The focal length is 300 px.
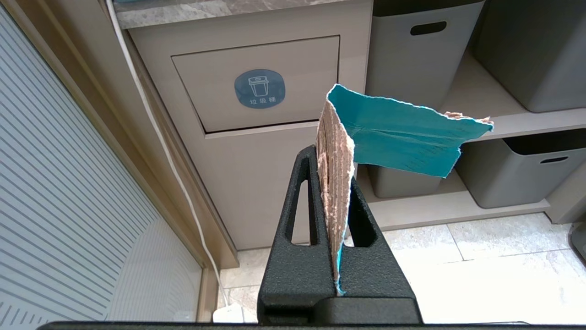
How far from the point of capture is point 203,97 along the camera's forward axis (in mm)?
616

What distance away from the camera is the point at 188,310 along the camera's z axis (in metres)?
0.84

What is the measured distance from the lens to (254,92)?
24.43 inches

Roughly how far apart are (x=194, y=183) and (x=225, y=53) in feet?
1.07

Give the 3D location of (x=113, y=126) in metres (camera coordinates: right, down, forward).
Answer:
(-0.323, -0.075, 0.548)

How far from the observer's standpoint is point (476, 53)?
3.283 ft

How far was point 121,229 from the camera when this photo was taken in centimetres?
56.7

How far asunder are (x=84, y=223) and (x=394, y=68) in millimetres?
690

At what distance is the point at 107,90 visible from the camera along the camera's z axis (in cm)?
52.1

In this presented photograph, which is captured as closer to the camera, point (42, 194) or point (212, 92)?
point (42, 194)

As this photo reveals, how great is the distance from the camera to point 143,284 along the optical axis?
620 mm

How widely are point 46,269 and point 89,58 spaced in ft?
1.04

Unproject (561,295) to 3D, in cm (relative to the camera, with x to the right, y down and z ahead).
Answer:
(82.0, 38.8, 92.3)

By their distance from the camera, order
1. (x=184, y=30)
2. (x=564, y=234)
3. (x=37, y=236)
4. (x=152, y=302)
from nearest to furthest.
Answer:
(x=37, y=236)
(x=184, y=30)
(x=152, y=302)
(x=564, y=234)

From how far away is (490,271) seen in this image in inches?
38.96

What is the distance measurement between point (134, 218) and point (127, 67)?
294 millimetres

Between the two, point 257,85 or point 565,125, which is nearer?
point 257,85
